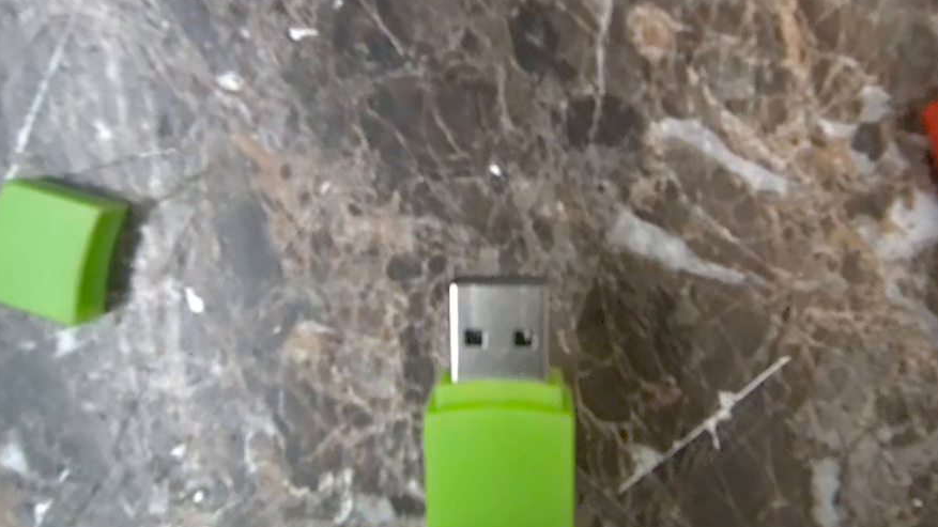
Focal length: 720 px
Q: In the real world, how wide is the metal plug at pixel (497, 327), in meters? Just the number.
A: 0.012
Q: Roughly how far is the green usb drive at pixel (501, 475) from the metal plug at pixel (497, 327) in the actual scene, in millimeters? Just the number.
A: 17
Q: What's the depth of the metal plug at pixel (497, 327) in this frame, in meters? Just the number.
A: 0.087
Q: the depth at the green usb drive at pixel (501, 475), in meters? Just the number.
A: 0.087
